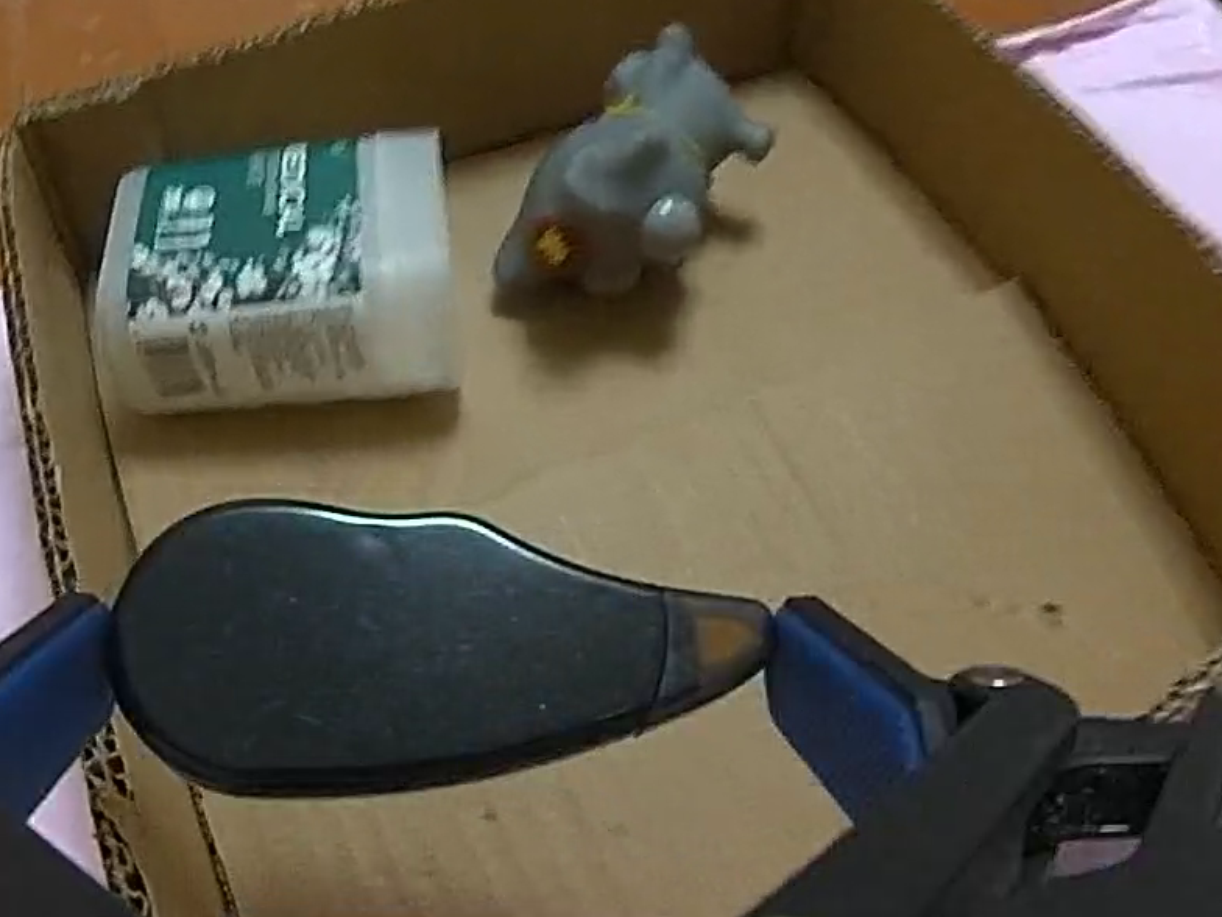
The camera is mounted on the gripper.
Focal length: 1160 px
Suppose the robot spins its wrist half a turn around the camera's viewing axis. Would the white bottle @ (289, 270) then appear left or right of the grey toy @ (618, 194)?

right

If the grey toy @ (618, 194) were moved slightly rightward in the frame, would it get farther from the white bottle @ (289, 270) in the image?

yes

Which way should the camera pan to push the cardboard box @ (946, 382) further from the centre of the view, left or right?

left

